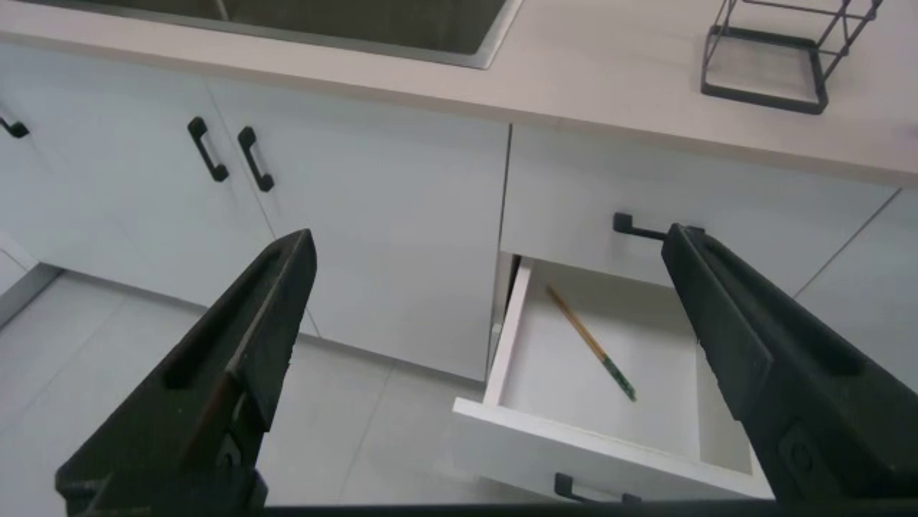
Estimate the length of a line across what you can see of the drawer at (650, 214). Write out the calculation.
Actual span ≈ 37.6 cm
Edges: (506, 189), (839, 247)
Span in pixels = √((839 - 506)² + (247 - 189)²) = 338 px
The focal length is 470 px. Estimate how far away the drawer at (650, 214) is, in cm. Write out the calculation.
Depth = focal length × actual span / span in pixels = 470 × 37.6 / 338 = 52.3 cm
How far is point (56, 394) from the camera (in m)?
1.102
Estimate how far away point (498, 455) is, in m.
0.586
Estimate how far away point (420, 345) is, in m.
0.960
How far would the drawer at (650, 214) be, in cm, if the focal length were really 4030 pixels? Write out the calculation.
Depth = focal length × actual span / span in pixels = 4030 × 37.6 / 338 = 448.3 cm
